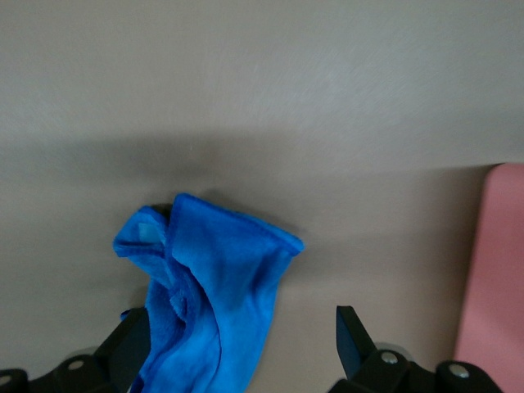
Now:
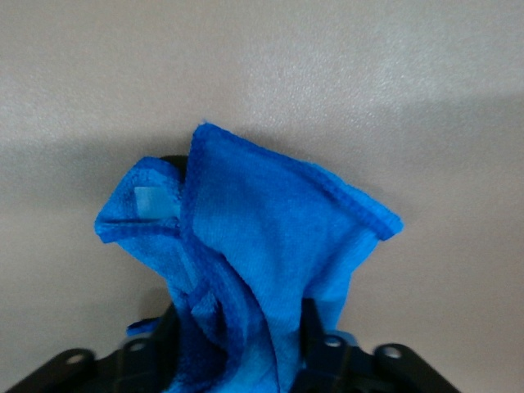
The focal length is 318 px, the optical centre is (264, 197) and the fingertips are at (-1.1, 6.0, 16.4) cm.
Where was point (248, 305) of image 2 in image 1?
[201, 299]
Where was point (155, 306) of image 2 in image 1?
[140, 299]
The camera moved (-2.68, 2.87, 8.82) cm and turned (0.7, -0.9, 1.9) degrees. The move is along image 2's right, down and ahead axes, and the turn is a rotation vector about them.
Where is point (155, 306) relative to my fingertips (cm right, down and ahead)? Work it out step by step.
Same point in image 1: (140, 299)
Lens distortion: small
Corrected for the turn = (140, 299) rotated by (-0.7, 0.9, -1.9) degrees = (149, 307)
Parallax in x = 149 - 155 = -6 px, too small to triangulate
Depth ≈ 14.9 cm
Right of the camera = (x - centre x) × depth / focal length = (155 - 264) × 14.9 / 318 = -5.1 cm
Down from the camera = (y - centre y) × depth / focal length = (306 - 197) × 14.9 / 318 = 5.1 cm
Offset = (right, down, depth) - fingertips = (-5.1, 5.1, 14.9) - (-1.1, 6.0, 16.4) = (-4.0, -0.9, -1.5) cm
Is that point where the fingertips would close? maybe
